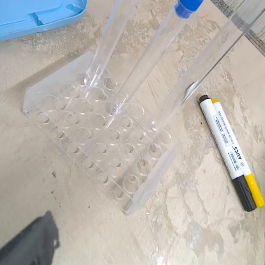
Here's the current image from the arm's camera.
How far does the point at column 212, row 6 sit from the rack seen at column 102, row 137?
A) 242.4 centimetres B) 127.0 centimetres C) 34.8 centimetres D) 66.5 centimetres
C)
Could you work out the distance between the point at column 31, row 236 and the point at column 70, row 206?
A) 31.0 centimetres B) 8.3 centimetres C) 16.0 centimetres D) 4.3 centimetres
C)
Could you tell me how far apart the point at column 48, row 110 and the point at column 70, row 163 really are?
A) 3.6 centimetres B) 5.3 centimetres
B)
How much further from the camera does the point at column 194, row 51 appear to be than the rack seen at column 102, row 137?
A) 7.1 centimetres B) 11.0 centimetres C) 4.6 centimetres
B)
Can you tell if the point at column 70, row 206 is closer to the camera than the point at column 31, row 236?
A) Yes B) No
B)
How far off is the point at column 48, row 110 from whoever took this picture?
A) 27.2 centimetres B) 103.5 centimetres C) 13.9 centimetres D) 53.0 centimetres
A)
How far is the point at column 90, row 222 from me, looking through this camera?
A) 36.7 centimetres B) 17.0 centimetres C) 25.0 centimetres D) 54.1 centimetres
C)
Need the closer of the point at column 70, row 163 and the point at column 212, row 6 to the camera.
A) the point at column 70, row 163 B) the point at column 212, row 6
A)
